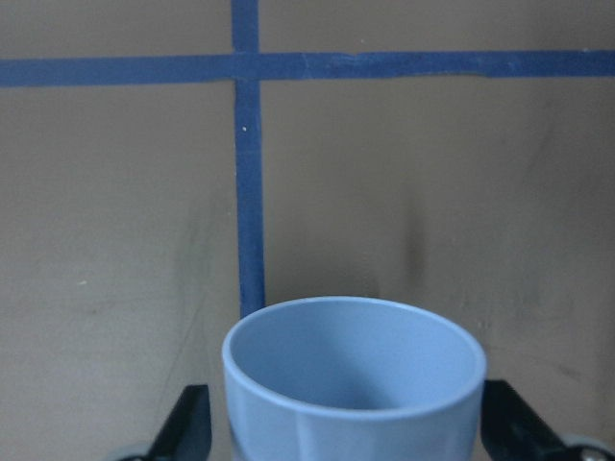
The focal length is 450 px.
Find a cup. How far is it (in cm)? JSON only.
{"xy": [336, 378], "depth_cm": 16.9}
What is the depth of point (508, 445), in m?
0.12
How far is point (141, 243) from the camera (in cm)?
17.6
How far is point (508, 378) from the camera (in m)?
0.19
